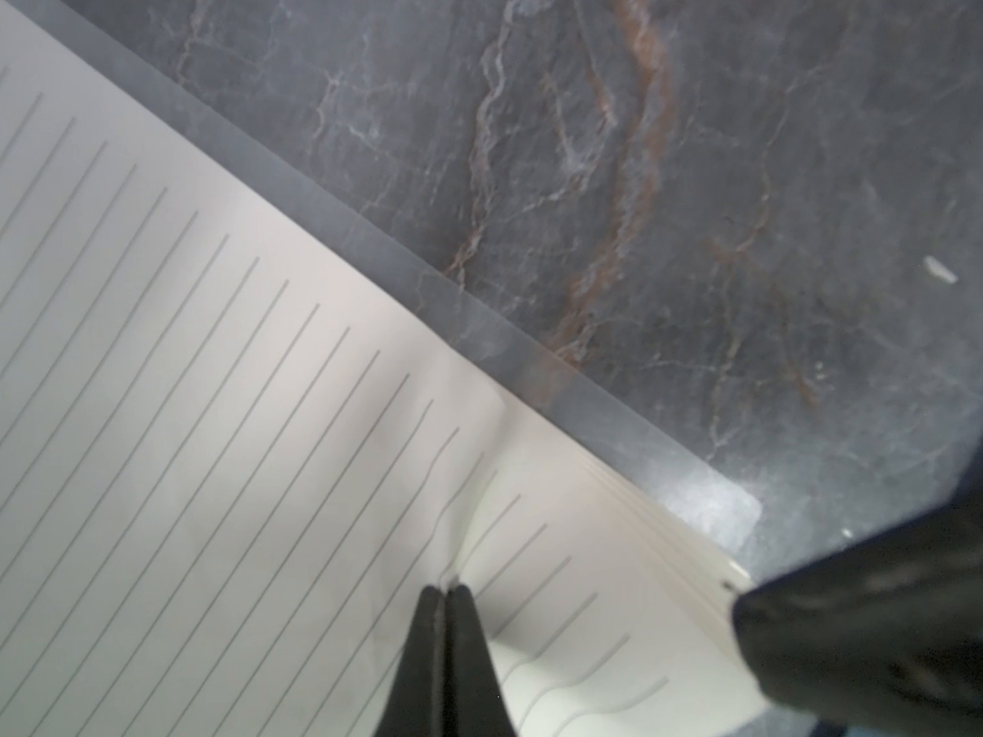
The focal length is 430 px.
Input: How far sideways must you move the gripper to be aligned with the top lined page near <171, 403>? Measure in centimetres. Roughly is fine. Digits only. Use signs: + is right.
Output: -6
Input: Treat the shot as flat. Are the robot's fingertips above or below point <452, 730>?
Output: above
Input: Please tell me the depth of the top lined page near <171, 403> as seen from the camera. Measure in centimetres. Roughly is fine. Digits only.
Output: 10
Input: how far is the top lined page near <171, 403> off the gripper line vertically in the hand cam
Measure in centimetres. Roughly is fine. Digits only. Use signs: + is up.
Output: +4
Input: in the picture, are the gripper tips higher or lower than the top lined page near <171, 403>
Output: lower
